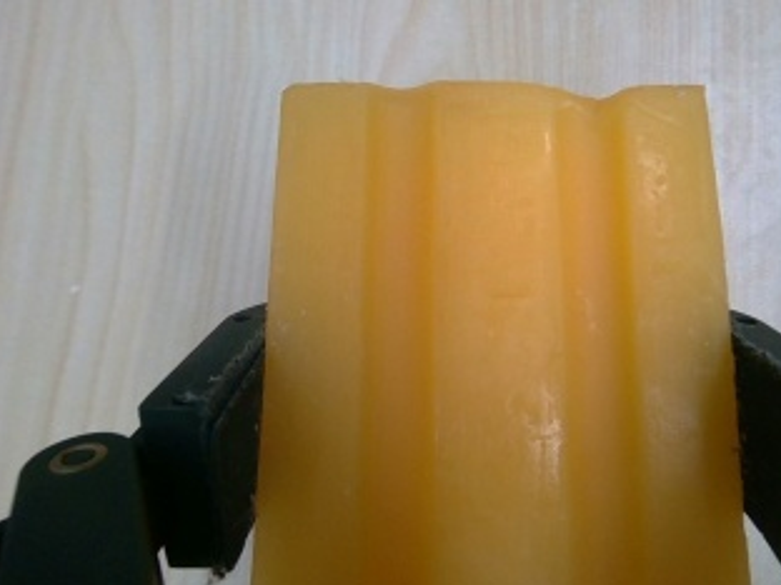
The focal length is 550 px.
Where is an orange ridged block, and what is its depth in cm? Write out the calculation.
Position in the image: (499, 418)
Opposite edges: (269, 341), (729, 341)
Apparent size = 729 - 269 = 460 px
True size: about 6.6 cm
Distance = focal length * true size / apparent size = 550 * 6.6 / 460 = 7.9 cm
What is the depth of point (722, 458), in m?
0.08
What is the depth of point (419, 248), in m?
0.08
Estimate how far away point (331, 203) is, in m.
0.08
